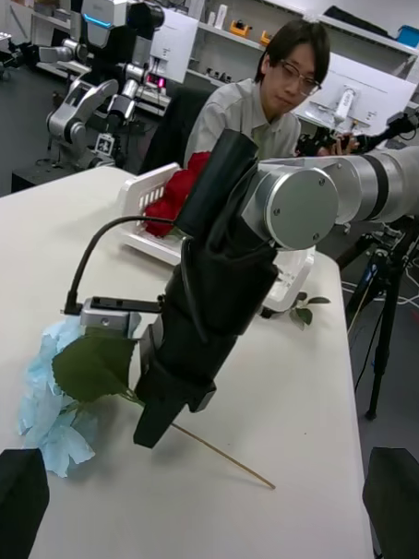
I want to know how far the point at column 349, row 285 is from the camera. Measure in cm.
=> 275.6 centimetres.
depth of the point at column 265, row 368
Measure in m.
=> 0.537 metres.
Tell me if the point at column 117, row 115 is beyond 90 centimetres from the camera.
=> Yes.
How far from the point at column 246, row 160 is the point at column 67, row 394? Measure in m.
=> 0.237 metres.
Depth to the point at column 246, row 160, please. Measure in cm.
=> 28.0 centimetres.
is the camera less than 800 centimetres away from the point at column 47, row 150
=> Yes.
